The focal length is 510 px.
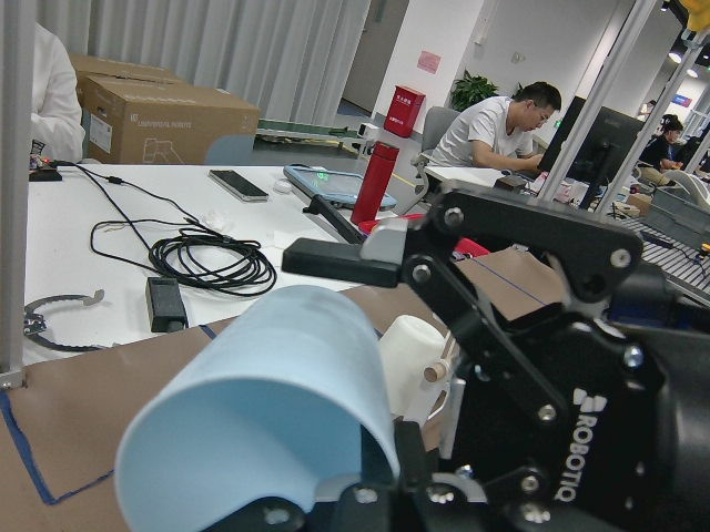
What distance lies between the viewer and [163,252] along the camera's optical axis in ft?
3.006

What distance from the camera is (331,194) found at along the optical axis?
54.92 inches

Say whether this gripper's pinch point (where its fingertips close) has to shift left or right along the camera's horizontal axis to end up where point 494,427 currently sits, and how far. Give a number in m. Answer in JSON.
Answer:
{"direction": "right", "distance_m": 0.032}

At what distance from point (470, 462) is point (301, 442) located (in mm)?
59

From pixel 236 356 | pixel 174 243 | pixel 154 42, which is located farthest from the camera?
pixel 154 42

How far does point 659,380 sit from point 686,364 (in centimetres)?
1.1

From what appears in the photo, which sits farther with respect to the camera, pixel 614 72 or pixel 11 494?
pixel 614 72

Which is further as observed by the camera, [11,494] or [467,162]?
[467,162]

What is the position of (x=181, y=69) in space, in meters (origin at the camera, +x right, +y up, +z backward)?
(-1.218, 1.376, -3.552)

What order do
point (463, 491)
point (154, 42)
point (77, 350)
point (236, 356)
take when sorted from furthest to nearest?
point (154, 42)
point (77, 350)
point (236, 356)
point (463, 491)

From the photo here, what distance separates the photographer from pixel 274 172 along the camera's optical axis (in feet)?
4.938

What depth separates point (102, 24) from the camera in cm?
306.4

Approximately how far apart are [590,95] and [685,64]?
61.6 cm

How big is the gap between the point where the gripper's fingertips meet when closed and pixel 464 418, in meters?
0.025

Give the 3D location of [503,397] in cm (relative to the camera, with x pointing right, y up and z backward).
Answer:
(4.6, -4.1, -16.3)

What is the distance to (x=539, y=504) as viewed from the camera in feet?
0.347

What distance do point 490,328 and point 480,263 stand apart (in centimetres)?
106.2

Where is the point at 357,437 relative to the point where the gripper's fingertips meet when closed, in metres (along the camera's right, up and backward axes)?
(-0.012, -0.003, -0.023)

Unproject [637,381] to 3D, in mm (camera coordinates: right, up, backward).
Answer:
(84, -34, -154)

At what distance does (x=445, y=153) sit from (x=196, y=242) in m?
2.147

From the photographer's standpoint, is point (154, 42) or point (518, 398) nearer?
point (518, 398)

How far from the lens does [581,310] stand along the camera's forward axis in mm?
161

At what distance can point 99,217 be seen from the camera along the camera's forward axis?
3.196ft

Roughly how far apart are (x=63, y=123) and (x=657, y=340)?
1494 millimetres

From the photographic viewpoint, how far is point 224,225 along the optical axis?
43.35 inches

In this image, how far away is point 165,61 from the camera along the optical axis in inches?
135.87

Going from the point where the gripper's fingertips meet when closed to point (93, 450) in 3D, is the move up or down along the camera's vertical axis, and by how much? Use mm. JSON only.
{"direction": "down", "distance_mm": 109}
